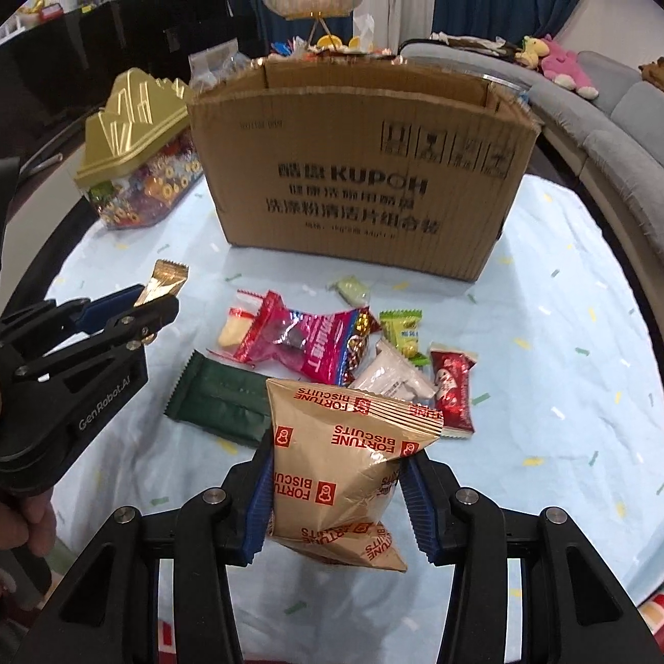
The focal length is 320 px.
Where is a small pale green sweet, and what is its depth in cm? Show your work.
Pixel: (353, 289)
Edges: (338, 279), (369, 305)
Span in pixels = √((369 − 338)² + (305 − 279)²) = 40 px
Actual span ≈ 3.1 cm
Distance from the camera = focal length × actual span / span in pixels = 320 × 3.1 / 40 = 24.8 cm
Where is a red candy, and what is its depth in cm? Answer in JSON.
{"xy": [452, 391], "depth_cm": 19.0}
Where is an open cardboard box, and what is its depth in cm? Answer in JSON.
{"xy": [365, 189], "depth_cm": 19.5}
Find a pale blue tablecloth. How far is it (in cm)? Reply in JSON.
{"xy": [565, 409], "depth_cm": 19.6}
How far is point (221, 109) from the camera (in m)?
0.150
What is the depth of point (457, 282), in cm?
25.4
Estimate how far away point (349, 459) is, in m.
0.096
